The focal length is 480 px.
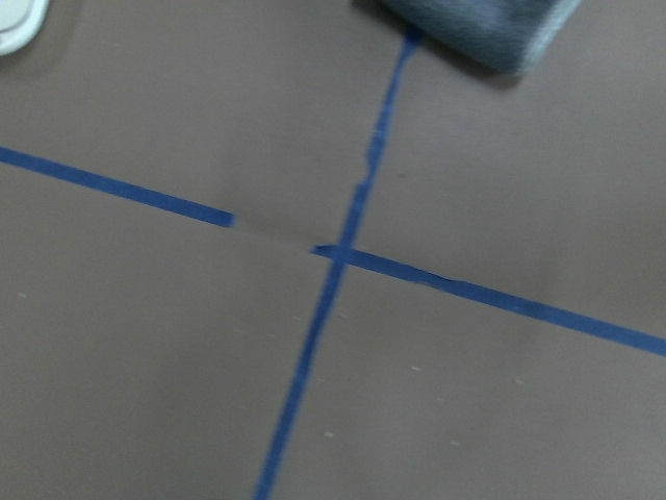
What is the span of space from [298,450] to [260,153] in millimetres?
189

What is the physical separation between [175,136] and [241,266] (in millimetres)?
95

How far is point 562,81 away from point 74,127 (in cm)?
31.5

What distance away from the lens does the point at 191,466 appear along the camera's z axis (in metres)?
0.303

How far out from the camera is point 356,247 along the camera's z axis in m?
0.303

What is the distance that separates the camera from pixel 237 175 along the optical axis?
1.015ft

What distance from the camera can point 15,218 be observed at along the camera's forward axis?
1.037 feet

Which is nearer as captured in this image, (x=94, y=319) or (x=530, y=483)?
(x=530, y=483)

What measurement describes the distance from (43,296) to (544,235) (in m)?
0.322

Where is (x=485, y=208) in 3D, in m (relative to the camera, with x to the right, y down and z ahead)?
(0.094, -0.025, 0.299)

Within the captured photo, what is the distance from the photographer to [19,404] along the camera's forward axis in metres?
0.311

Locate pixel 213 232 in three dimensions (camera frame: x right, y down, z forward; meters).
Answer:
(-0.077, -0.010, 0.309)

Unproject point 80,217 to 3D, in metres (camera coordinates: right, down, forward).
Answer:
(-0.165, -0.020, 0.314)

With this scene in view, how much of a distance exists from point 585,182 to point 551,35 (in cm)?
9.3

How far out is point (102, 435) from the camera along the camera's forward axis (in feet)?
1.008

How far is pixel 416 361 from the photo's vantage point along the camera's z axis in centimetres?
29.8

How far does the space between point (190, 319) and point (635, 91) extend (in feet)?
1.027

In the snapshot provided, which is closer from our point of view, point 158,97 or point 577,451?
point 577,451

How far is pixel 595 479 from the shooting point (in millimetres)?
288

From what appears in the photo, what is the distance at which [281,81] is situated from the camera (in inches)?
12.24
